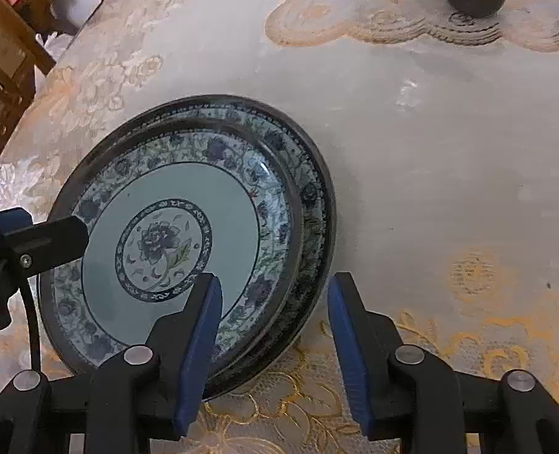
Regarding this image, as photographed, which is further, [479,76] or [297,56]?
[297,56]

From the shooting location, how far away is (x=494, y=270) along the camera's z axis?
153mm

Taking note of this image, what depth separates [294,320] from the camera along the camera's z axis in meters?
0.143

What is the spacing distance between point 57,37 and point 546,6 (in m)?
1.663

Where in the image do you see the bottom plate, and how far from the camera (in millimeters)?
(307, 174), 175 millimeters

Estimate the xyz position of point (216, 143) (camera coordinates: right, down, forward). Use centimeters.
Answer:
(-3.4, -4.4, 19.8)

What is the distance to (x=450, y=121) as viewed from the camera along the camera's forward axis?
19.1 centimetres

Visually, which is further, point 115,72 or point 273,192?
point 115,72

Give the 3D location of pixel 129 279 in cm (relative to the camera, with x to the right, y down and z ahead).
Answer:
(-7.5, 2.8, 18.0)

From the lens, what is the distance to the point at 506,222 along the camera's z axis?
0.526 ft

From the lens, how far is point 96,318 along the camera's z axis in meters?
0.173

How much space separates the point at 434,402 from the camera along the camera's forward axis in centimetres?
6.5

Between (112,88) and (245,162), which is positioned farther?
(112,88)

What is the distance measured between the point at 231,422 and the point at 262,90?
0.194 m

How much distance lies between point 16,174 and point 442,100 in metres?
0.335

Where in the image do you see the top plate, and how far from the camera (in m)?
(178,241), 0.183 m

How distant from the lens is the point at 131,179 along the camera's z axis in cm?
20.8

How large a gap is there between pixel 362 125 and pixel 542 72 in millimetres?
132

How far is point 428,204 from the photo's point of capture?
0.175 meters
